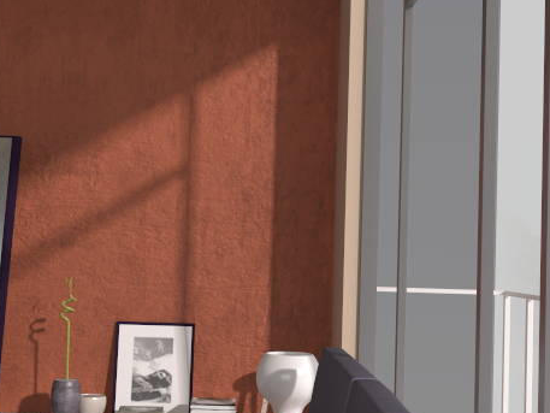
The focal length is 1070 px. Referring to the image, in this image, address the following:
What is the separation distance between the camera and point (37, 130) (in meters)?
6.28

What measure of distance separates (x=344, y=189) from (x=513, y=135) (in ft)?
60.3

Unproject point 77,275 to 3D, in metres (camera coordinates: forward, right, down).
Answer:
(6.25, -1.16, 0.40)

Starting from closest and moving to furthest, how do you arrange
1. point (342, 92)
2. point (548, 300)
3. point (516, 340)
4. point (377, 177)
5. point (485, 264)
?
point (548, 300)
point (485, 264)
point (377, 177)
point (342, 92)
point (516, 340)

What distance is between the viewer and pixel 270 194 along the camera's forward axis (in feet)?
20.7

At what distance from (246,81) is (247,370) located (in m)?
1.71

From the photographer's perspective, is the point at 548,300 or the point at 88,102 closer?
the point at 548,300

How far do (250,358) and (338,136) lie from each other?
140 cm

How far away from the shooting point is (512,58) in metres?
23.6

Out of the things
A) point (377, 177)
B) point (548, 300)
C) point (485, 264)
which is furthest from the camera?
point (377, 177)

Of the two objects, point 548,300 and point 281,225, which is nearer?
point 548,300

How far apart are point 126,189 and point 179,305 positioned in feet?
2.46

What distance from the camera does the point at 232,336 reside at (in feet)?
20.6

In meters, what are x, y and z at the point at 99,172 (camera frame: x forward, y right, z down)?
(6.28, -1.04, -0.20)

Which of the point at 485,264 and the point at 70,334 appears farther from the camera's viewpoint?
the point at 70,334

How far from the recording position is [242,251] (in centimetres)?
630

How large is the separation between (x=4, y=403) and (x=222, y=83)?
89.4 inches

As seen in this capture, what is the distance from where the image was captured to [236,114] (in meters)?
6.33

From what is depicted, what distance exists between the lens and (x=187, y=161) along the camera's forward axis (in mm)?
6309

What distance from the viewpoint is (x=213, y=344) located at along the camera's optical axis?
247 inches

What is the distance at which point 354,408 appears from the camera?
2404mm

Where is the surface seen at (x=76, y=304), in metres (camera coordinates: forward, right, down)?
(6.25, -1.17, 0.57)

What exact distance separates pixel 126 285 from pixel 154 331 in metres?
0.31
